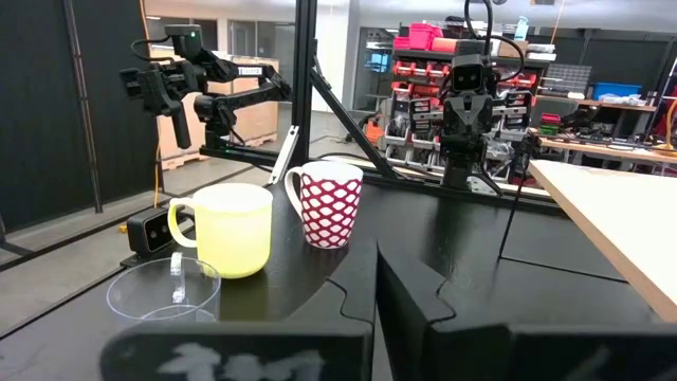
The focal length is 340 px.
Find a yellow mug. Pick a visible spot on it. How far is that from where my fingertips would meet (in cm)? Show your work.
Where the fingertips would meet: at (372, 249), depth ≈ 10.9 cm
Yellow mug: at (231, 206), depth ≈ 37.0 cm
Forward = object depth - fingertip depth = 37.0 - 10.9 = 26.1 cm
Right of the fingertips ≈ -12.9 cm
Down from the fingertips ≈ -0.2 cm
Straight-line distance = √(forward² + right² + down²) = √(26.1² + (-12.9)² + (-0.2)²) = 29.1 cm
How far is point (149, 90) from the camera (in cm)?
66.4
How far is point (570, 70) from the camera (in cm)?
283.4
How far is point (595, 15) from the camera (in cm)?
312.5
